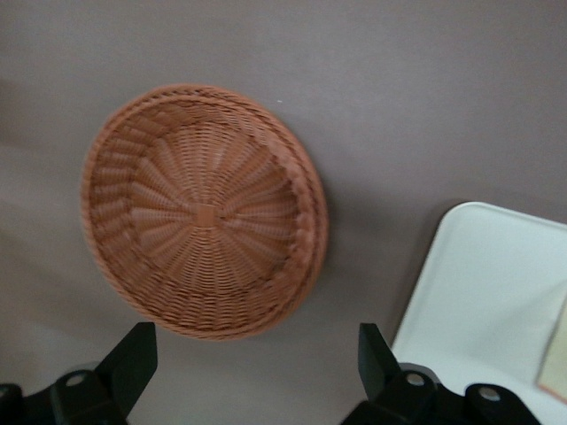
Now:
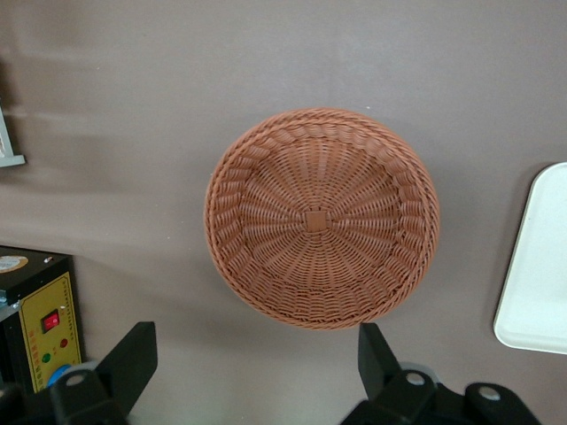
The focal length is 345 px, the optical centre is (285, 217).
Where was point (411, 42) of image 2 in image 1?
[333, 37]
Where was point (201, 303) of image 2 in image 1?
[81, 283]
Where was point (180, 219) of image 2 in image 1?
[70, 186]
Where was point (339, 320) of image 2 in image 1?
[210, 330]
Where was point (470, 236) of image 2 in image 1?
[371, 266]
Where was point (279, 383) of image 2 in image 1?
[152, 389]
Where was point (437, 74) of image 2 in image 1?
[356, 78]
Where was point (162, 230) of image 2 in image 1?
[50, 195]
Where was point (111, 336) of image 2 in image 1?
out of view
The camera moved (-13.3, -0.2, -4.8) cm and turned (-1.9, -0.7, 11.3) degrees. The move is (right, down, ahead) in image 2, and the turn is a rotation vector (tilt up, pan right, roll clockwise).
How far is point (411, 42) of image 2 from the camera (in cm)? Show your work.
Same point in image 1: (333, 37)
Lens distortion: small
Without the rotation = (333, 37) rotated by (1.9, 0.7, -11.3) degrees = (300, 16)
Shift in x = 300 - 411 = -111 px
Pixels from centre = 300 - 285 = 15 px
Depth = (focal length × move right - pixels from centre × move ahead) / shift = (345 × (-13.3) - 15 × (-4.8)) / (-111) = (-4588.5 - (-72)) / (-111) = -4516.5 / (-111) = 40.7 cm
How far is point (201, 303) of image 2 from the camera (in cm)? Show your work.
Same point in image 1: (81, 283)
Lens distortion: small
Without the rotation = (81, 283) rotated by (1.9, 0.7, -11.3) degrees = (104, 308)
Shift in x = 104 - 201 = -97 px
Pixels from centre = 104 - 285 = -181 px
Depth = (focal length × move right - pixels from centre × move ahead) / shift = (345 × (-13.3) - (-181) × (-4.8)) / (-97) = (-4588.5 - 868.8) / (-97) = -5457.3 / (-97) = 56.3 cm
